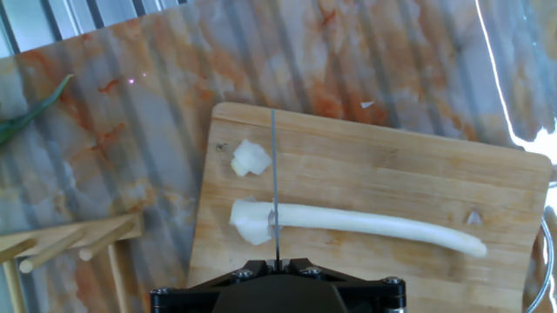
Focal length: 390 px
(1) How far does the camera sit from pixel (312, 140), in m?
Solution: Roughly 0.373m.
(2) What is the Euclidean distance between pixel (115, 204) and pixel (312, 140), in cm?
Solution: It comes to 20.0cm.
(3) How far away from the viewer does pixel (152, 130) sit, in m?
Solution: Approximately 0.378m.
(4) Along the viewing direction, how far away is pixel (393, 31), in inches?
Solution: Somewhere near 15.3in.
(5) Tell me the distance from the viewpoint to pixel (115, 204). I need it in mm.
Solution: Close to 381mm.
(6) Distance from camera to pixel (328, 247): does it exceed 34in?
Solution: nope
